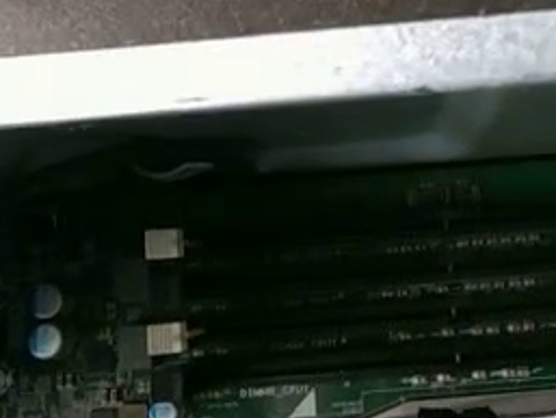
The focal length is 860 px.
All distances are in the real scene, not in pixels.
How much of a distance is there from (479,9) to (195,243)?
15.8 centimetres

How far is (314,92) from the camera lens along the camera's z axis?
0.199 ft

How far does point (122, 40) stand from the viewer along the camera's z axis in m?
0.063

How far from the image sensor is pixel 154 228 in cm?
21.5

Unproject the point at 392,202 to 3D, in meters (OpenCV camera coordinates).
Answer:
(0.028, -0.002, 0.206)

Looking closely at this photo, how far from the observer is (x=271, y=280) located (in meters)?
0.209

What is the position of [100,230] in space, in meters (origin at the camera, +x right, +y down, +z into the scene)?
(-0.042, 0.005, 0.218)

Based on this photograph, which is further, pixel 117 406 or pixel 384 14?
pixel 117 406

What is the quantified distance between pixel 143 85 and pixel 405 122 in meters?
0.113

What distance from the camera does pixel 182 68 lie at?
62 millimetres

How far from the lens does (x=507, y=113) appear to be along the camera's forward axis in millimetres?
153

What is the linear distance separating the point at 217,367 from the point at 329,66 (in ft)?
0.515

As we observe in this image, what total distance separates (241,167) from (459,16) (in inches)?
5.71

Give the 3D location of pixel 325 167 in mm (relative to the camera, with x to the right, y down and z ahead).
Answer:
(11, -10, 204)

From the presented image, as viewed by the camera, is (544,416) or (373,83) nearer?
(373,83)

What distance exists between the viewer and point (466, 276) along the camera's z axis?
0.661 feet

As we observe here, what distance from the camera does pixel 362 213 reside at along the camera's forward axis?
0.207 meters

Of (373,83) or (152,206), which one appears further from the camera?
(152,206)

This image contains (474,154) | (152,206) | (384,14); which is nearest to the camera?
(384,14)

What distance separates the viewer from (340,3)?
0.198ft

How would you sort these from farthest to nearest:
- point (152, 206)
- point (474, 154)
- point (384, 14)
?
point (152, 206) > point (474, 154) > point (384, 14)

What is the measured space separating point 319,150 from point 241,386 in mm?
60

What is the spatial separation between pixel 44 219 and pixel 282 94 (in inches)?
6.66
